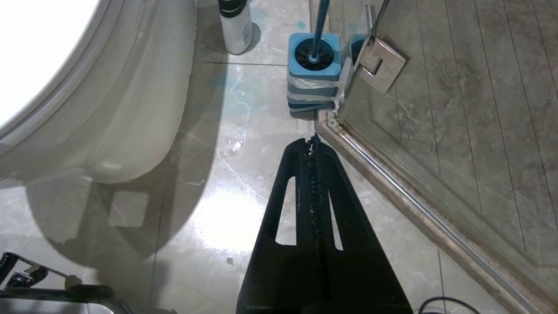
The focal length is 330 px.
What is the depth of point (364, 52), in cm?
48.8
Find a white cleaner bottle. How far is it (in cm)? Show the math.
Location: (234, 17)
Endpoints: (220, 20), (250, 18)
Size in pixels = √((250 − 220)² + (20 − 18)²) = 30 px
Physical size ≈ 6.9 cm
Distance from the camera = focal length × physical size ÷ size in pixels = 330 × 6.9 ÷ 30 = 75.9 cm
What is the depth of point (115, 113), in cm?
38.3
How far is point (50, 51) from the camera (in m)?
0.288
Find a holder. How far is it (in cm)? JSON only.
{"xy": [314, 64], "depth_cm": 62.6}
